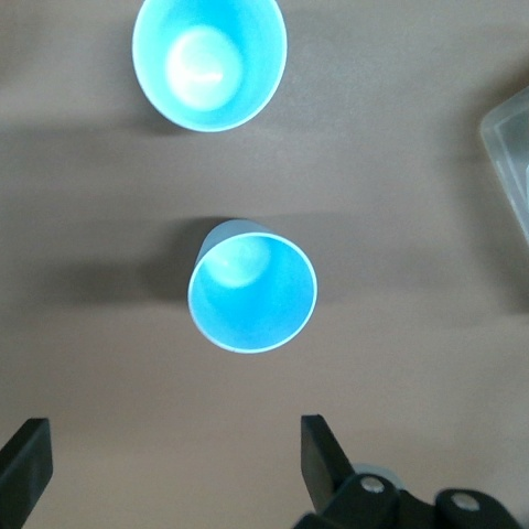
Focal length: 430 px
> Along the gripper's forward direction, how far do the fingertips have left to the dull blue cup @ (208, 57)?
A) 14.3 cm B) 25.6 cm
A
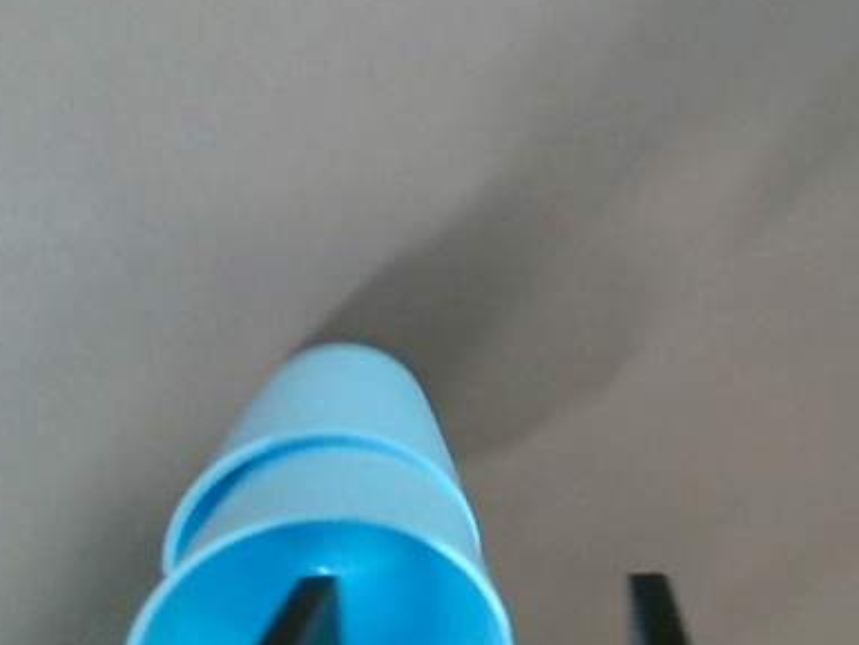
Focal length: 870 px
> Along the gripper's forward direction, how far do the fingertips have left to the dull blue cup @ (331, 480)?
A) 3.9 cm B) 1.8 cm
B
